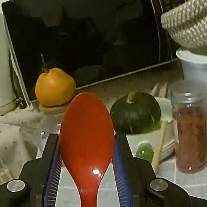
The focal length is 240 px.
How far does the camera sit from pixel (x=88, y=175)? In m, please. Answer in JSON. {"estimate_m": 0.11}
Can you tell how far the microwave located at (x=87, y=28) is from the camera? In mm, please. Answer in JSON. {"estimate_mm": 512}
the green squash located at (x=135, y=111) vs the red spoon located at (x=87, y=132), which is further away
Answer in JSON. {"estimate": "green squash"}
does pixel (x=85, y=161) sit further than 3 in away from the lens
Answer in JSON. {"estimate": true}
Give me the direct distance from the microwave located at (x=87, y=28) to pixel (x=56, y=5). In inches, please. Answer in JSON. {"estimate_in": 3}
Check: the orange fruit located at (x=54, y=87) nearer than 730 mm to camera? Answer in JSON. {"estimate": true}
